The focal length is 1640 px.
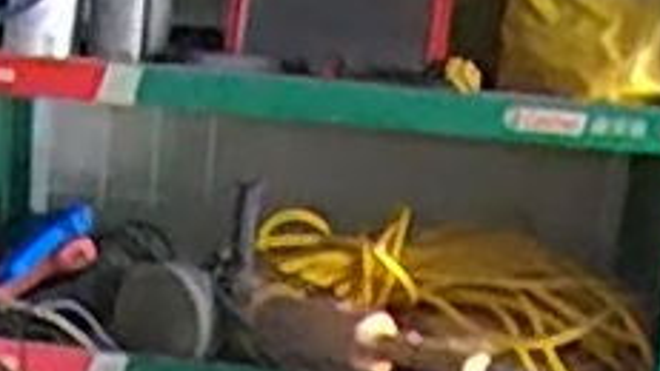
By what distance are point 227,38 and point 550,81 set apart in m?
0.374

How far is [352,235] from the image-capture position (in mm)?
2256

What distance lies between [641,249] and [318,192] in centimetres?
49.8

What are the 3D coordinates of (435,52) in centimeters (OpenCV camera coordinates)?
(12.1, -15.3, 190.9)

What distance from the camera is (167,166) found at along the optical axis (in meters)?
2.331

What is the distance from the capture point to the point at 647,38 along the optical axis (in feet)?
6.106

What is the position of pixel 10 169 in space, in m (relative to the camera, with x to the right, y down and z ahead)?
(-0.430, -0.021, 2.182)

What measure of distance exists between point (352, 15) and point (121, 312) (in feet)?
1.506

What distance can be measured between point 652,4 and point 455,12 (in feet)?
0.742

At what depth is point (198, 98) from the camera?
188.0 centimetres

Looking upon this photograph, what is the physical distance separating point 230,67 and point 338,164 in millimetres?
349

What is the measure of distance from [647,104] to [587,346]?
1.146 feet

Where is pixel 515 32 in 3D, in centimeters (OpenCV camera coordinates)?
(21.3, -17.7, 192.3)

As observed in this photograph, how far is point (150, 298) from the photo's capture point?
1981 millimetres

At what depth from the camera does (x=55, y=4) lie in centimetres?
185.0

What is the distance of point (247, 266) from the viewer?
2110 millimetres

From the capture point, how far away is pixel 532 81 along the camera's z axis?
1.922m

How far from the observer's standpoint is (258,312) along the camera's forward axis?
6.757ft
